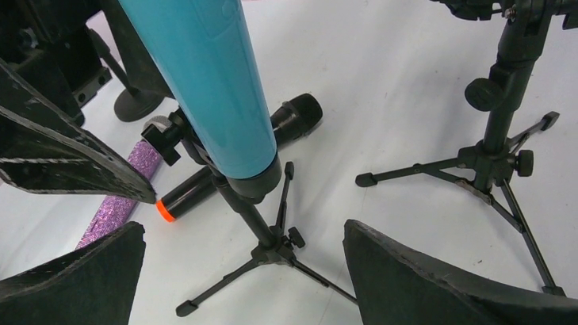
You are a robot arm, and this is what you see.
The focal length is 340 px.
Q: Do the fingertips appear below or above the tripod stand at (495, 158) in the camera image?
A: below
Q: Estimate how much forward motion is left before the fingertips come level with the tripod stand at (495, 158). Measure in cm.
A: 11
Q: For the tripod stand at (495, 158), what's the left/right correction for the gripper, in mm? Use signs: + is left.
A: -198
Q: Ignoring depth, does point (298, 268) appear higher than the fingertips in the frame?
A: no
